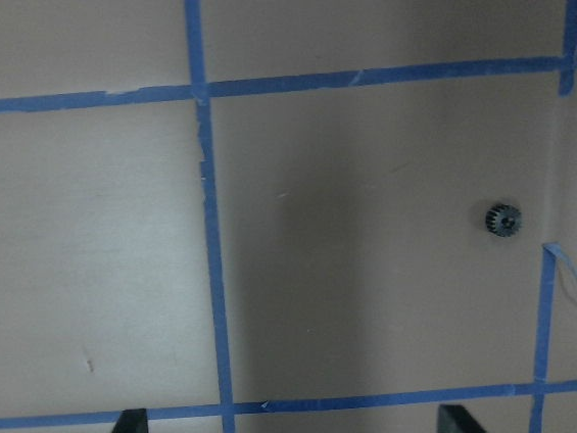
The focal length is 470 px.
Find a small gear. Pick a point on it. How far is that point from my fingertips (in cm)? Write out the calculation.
Where the fingertips would meet: at (289, 416), depth ≈ 16.0 cm
Small gear: at (502, 217), depth ≈ 33.4 cm
Forward = object depth - fingertip depth = 33.4 - 16.0 = 17.4 cm
Right of the fingertips ≈ 16.4 cm
Down from the fingertips ≈ -7.9 cm
Total distance = √(forward² + right² + down²) = √(17.4² + 16.4² + (-7.9)²) = 25.2 cm
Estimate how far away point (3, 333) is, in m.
0.363
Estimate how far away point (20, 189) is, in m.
0.336
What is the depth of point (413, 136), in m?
0.324
